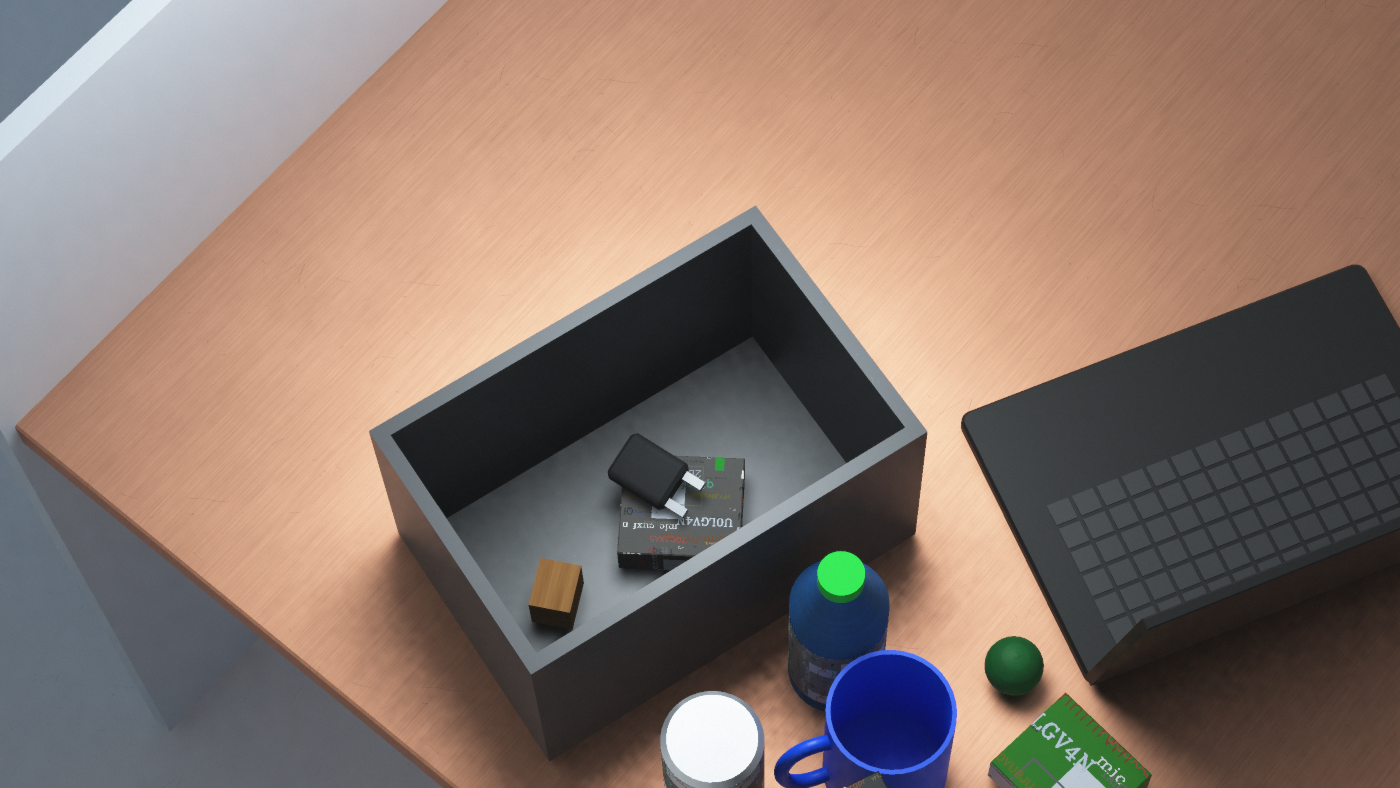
1. How far does the bottle at pixel x=833, y=622 lie from the point of view of this shot? Roughly is fine. Spell it out.
one hundred eighty-six centimetres
2. I want to know how far the box at pixel x=677, y=534 is from the ball at pixel x=1014, y=665. Roughly is fine. Spell it out.
twenty-five centimetres
3. From where this photo was taken, how far away is the ball at pixel x=1014, y=665? Roughly is fine. Spell it out.
one hundred ninety-five centimetres
4. Measure the mug at pixel x=881, y=726 to point x=1242, y=483, straight line. Roughly is fine. Spell it out.
thirty-one centimetres
5. What is the distance between the camera and the box at pixel x=677, y=534? Roughly is fine. Spell it out.
two hundred centimetres
6. If you measured straight from the bottle at pixel x=833, y=622 to point x=555, y=113 with a ruler, what would you get? Roughly is fine. Spell it out.
fifty-two centimetres
